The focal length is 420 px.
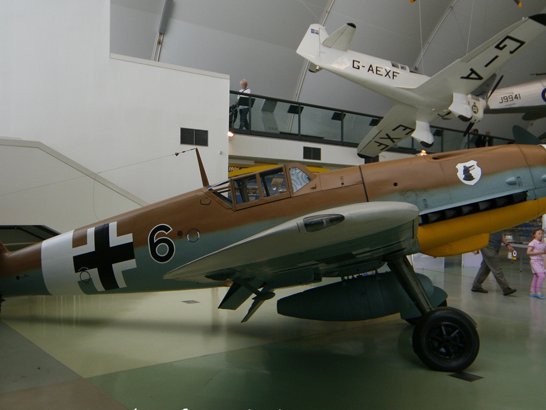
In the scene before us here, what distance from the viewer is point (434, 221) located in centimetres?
442

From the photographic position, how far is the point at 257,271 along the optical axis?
13.6 feet

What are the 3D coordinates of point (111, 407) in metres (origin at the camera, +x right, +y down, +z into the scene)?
(-1.25, 1.56, 3.14)

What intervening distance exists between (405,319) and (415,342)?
0.96 metres

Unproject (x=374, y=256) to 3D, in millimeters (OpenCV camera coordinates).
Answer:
(1027, 522, 4340)

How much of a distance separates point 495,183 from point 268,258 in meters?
2.49

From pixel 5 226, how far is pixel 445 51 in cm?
2036

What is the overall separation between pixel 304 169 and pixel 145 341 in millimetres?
2790

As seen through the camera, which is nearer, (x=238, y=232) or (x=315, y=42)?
(x=238, y=232)

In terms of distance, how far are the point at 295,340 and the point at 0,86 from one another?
7.80 m

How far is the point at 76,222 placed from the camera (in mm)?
7839

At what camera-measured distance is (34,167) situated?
749cm

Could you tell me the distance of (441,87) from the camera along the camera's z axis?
10.7 m

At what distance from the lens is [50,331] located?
533 cm

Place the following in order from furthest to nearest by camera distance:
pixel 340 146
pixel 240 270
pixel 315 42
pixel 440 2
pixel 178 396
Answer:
1. pixel 440 2
2. pixel 340 146
3. pixel 315 42
4. pixel 240 270
5. pixel 178 396

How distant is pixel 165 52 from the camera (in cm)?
1677

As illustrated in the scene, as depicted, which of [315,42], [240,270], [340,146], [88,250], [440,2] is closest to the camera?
[240,270]

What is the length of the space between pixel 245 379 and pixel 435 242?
7.80ft

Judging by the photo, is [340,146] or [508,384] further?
[340,146]

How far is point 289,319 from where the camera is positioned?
6.16 metres

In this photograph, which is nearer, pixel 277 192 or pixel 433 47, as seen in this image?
pixel 277 192

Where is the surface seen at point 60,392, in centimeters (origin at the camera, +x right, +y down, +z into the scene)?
(-180, 158, 341)

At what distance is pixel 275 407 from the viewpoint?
10.5 ft
